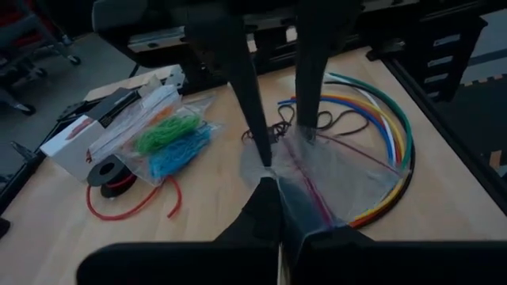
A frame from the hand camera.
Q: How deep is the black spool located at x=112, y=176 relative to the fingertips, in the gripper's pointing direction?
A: ~10.0 inches
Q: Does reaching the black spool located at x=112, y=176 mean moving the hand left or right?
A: Left
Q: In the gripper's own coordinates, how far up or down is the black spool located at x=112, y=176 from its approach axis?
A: Down 4.9 inches
